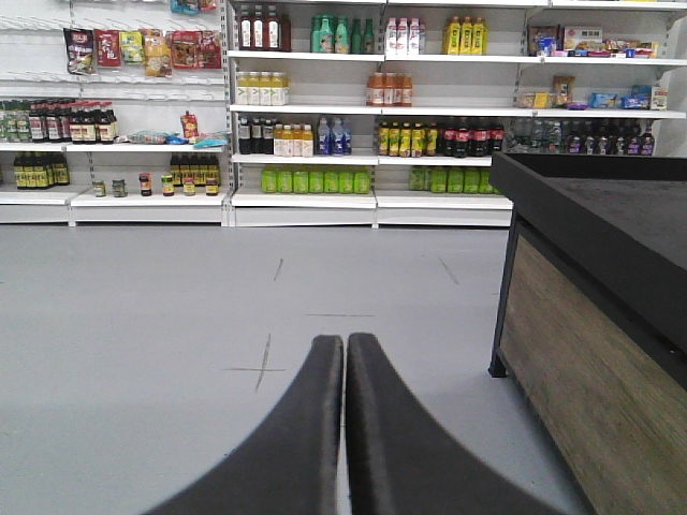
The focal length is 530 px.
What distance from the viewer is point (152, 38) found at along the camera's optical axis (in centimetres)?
316.0

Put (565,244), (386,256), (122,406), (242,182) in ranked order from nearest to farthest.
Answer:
(565,244) < (122,406) < (386,256) < (242,182)

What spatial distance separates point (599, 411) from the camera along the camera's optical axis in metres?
1.10

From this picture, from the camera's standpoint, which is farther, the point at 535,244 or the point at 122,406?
the point at 122,406

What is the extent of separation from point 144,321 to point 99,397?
1.602ft

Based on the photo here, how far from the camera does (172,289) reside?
2358 millimetres

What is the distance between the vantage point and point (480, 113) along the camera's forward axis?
123.67 inches

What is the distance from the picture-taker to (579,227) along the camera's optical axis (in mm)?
1066

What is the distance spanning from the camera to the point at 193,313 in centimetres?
214.5

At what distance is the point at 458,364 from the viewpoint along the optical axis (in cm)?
182.7

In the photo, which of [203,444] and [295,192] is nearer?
[203,444]

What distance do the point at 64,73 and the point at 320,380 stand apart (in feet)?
12.24

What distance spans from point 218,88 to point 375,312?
1924 mm

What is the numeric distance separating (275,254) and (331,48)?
1.23m

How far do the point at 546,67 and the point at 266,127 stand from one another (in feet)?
5.82

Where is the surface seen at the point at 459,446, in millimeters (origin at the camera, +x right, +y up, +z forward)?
(16, -28, 73)

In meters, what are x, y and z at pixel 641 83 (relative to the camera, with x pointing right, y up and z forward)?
(1.900, 1.005, 3.381)

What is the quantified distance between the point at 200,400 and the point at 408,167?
2.30 meters

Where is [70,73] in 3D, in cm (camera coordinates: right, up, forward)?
(-163.3, 101.4, 322.3)

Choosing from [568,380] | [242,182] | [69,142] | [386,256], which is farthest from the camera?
[242,182]

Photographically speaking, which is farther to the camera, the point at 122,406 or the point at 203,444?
the point at 122,406

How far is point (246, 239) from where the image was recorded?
3.00 m

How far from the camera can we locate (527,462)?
1.40 meters
